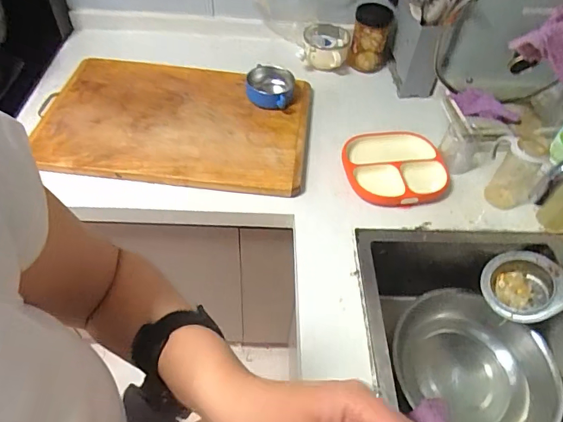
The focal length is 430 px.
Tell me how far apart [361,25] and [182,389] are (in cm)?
102.9

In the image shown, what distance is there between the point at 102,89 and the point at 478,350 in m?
0.963

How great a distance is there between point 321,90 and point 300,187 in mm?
405

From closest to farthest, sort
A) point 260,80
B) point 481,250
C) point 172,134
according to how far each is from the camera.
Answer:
point 481,250, point 172,134, point 260,80

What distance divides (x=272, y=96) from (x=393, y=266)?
1.459 feet

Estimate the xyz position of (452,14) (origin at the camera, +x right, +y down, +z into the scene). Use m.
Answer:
(0.364, -0.417, 0.893)

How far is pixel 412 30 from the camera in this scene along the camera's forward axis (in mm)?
1000

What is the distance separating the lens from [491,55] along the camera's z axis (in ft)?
2.970

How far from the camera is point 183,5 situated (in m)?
1.210

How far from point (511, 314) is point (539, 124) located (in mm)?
434

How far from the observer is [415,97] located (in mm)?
1072

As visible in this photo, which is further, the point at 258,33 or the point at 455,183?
the point at 258,33

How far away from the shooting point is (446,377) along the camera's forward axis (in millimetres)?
836

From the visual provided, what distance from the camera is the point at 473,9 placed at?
2.805 feet

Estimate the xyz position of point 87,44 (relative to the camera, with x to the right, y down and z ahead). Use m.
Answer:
(-0.571, -0.492, 1.263)

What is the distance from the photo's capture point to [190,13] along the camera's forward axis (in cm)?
121.5

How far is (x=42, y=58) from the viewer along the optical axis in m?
1.097

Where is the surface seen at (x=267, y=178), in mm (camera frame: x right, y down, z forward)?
(-27, -62, 819)

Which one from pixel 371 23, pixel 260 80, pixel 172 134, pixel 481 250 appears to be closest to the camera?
pixel 481 250

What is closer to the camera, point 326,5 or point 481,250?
point 481,250

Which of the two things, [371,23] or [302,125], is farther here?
[371,23]

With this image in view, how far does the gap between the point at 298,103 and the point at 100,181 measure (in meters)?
0.457

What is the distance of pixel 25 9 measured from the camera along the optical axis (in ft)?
3.424
